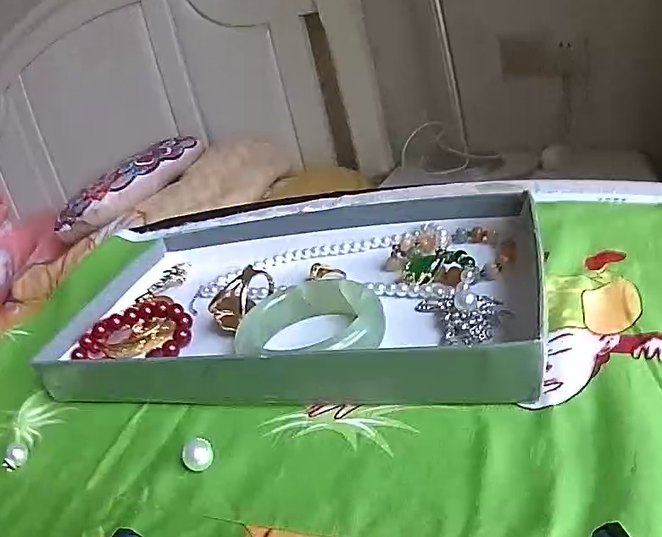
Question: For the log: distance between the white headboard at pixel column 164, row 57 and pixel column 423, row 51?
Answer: 0.619 m

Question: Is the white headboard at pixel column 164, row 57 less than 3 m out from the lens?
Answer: yes

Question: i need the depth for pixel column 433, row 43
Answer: 0.992 m

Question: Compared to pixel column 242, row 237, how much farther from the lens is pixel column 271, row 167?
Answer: 0.731 m

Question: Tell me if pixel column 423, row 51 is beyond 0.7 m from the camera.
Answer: yes

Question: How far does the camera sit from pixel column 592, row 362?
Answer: 0.210 m

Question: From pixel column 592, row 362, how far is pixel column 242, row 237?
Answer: 0.274 m

